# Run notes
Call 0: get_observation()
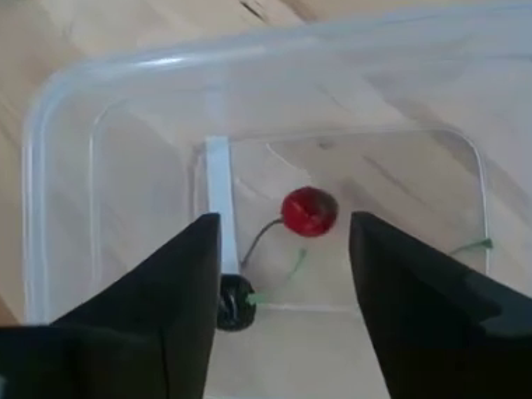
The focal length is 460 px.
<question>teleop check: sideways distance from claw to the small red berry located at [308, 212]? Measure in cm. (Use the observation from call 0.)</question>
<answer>right: 1.4</answer>
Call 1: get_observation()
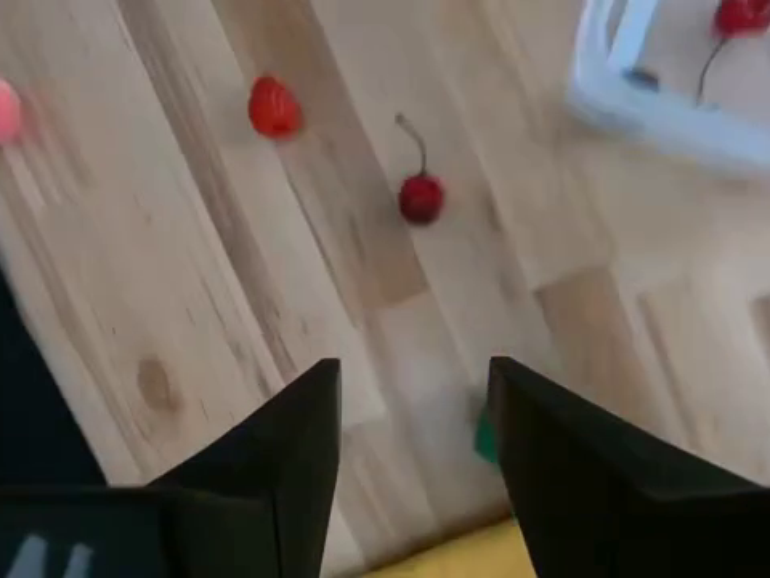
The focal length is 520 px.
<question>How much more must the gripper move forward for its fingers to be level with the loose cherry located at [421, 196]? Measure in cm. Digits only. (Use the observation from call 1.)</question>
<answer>14.3</answer>
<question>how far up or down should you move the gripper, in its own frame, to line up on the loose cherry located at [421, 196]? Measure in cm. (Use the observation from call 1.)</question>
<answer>up: 1.2</answer>
